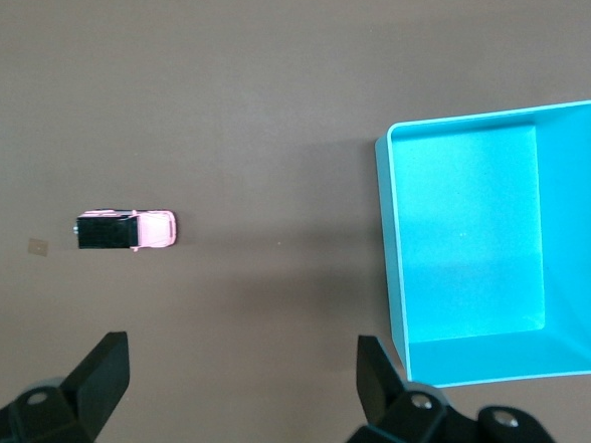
(1) How much approach distance remains between the fingertips and the car? In inches, please.
Solution: 11.7
(2) Do we move right or left to line up with the car?
Solution: left
